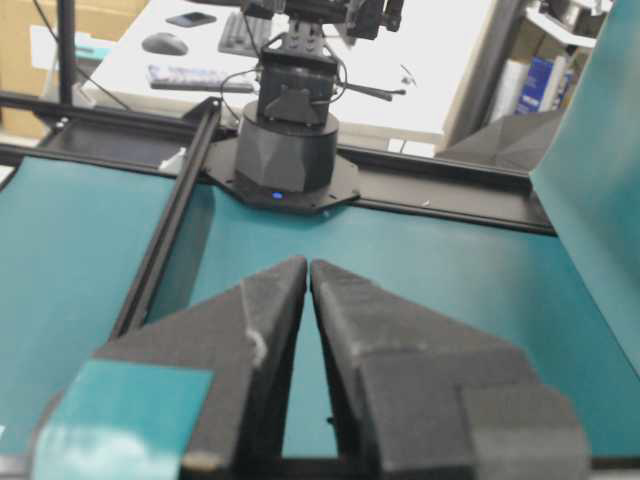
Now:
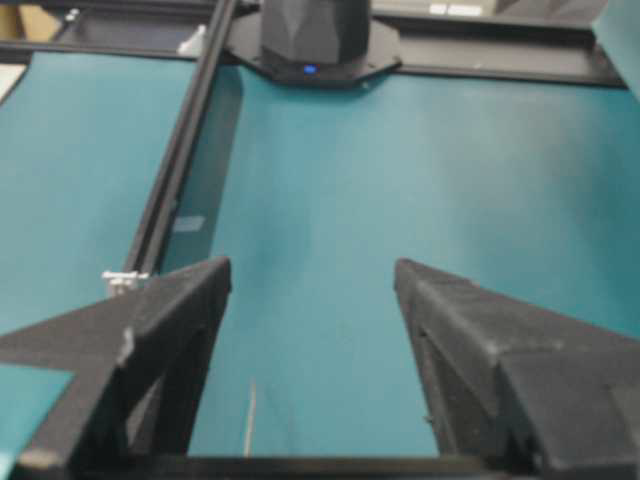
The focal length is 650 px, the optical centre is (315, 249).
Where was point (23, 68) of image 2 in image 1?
[13, 169]
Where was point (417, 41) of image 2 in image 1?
[374, 177]
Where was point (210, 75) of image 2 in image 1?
[187, 193]
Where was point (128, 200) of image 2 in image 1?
[101, 303]
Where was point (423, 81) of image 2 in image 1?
[378, 214]
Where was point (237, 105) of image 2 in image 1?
[209, 222]
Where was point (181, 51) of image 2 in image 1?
[162, 168]
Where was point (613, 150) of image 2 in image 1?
[540, 290]
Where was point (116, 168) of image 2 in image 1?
[93, 272]
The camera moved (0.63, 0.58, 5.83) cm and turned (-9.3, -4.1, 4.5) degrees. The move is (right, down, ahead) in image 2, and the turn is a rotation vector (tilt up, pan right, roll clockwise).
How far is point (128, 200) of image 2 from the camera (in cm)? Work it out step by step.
Same point in image 1: (101, 303)
Lens distortion: small
Corrected for the turn = (101, 303) rotated by (9.3, 4.1, -4.5) degrees = (153, 212)
Parallax in x = 153 - 128 = 25 px
Pixels from centre = 153 - 315 = -162 px
Depth = (focal length · move right - pixels from centre · move ahead) / parallax = (650 · 0.63 - (-162) · 5.83) / 25 = (409.5 - (-944.46)) / 25 = 1353.96 / 25 = 54.2 cm
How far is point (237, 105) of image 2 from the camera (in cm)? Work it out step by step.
Same point in image 1: (209, 222)
Lens distortion: small
Corrected for the turn = (209, 222) rotated by (9.3, 4.1, -4.5) degrees = (249, 122)
Parallax in y = 122 - 105 = 17 px
Pixels from centre = 122 - 249 = -127 px
Depth = (focal length · move down - pixels from centre · move ahead) / parallax = (650 · 0.58 - (-127) · 5.83) / 17 = (377 - (-740.41)) / 17 = 1117.41 / 17 = 65.7 cm
